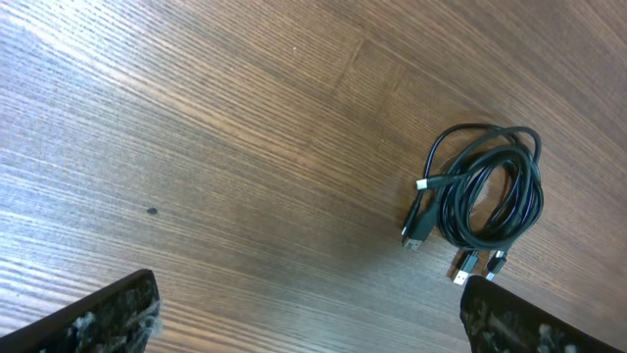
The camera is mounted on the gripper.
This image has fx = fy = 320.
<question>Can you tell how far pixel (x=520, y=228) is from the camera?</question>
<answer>0.256 meters.</answer>
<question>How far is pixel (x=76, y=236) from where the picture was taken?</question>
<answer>0.194 meters.</answer>
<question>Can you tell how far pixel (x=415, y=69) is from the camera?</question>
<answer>0.224 meters.</answer>
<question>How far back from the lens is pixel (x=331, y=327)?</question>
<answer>0.262 meters.</answer>
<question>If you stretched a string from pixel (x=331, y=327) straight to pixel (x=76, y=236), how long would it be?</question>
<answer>0.195 meters.</answer>
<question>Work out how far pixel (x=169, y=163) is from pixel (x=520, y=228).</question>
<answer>0.269 meters.</answer>
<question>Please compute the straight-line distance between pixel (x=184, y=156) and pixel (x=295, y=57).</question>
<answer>0.093 meters.</answer>
